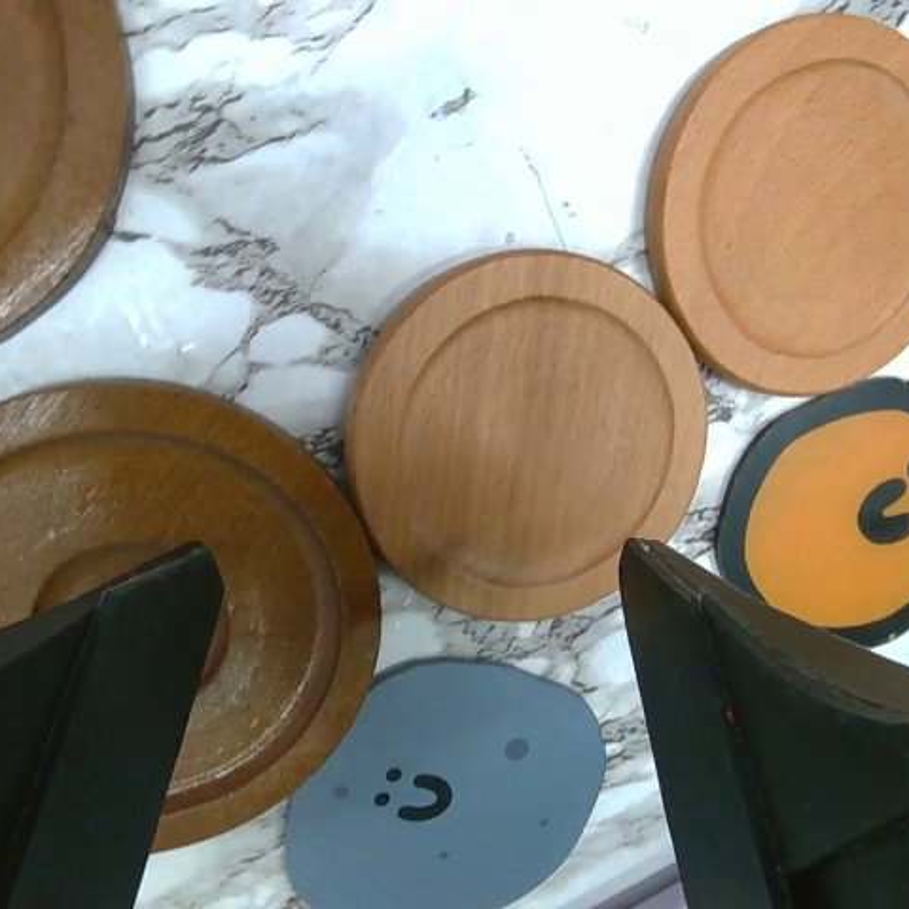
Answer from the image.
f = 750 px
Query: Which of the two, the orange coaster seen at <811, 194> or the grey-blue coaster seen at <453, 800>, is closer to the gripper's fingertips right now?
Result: the grey-blue coaster
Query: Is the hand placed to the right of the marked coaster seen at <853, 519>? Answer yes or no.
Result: no
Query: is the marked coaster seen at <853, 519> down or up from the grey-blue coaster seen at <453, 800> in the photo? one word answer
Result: up
